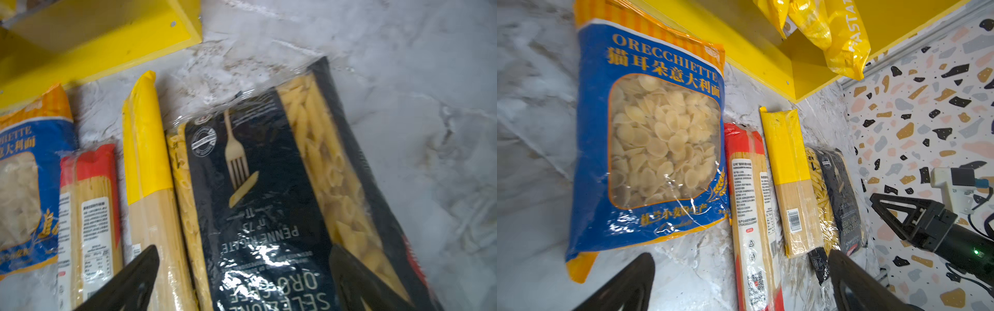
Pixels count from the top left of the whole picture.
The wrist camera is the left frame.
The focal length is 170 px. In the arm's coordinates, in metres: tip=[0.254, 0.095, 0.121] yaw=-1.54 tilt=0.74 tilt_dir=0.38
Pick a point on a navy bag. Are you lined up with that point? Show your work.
Navy bag: pixel (263, 188)
Going straight down, the gripper lands at: (259, 234)
Offset right in the image ~ 0.003 m
Offset up in the image ~ 0.034 m
Image right, in the arm's axes = (cos(yaw), sin(yaw)) = (cos(-1.54), sin(-1.54)) = (0.031, -1.000)
Image up, in the arm's axes = (-sin(yaw), cos(yaw)) = (1.000, 0.031)
Move = offset right * image right + offset up * image up = 0.003 * (0.031, -1.000) + 0.034 * (1.000, 0.031) = (0.034, -0.002) m
New position = tip + move = (0.254, 0.095) + (0.034, -0.002) = (0.288, 0.093) m
Length of the move = sqrt(0.034**2 + (-0.002)**2) = 0.034 m
Lined up (within 0.02 m)? 0.034 >= 0.02, so no
